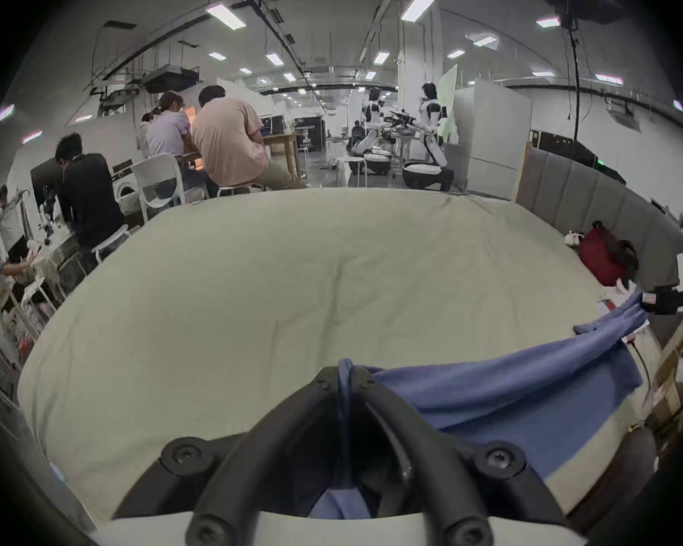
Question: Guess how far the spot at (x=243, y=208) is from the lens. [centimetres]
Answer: I'd estimate 75 centimetres.

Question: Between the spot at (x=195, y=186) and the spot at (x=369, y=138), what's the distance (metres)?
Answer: It's about 2.92 metres.

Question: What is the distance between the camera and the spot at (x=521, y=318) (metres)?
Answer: The depth is 0.30 metres.

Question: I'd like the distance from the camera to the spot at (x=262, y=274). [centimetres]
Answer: Roughly 41 centimetres.

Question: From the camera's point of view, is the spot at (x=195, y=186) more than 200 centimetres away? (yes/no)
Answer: no

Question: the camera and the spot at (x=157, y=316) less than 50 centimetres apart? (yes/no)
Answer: yes

